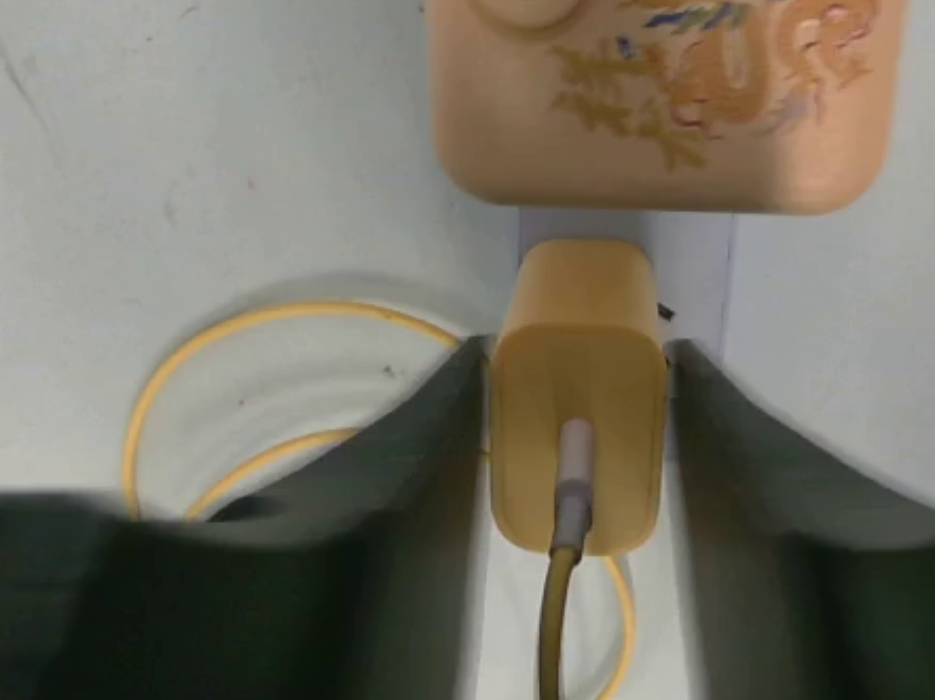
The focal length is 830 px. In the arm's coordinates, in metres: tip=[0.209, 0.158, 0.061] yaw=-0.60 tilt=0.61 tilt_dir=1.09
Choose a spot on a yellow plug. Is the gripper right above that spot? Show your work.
Yellow plug: at (580, 345)
Spot straight below the gripper: (580, 359)
Offset right in the image ≈ 0.003 m
Offset up in the image ≈ 0.012 m
Image right, in the arm's axes = (cos(yaw), sin(yaw)) = (cos(-0.60), sin(-0.60)) = (0.825, -0.565)
Image up, in the arm's axes = (-sin(yaw), cos(yaw)) = (0.565, 0.825)
Move = offset right × image right + offset up × image up = 0.003 × (0.825, -0.565) + 0.012 × (0.565, 0.825) = (0.009, 0.008) m
New position = tip + move = (0.209, 0.158) + (0.009, 0.008) = (0.218, 0.166) m
Length of the move = √(0.009² + 0.008²) = 0.012 m
Lined up (within 0.02 m)? 0.012 < 0.02, so yes
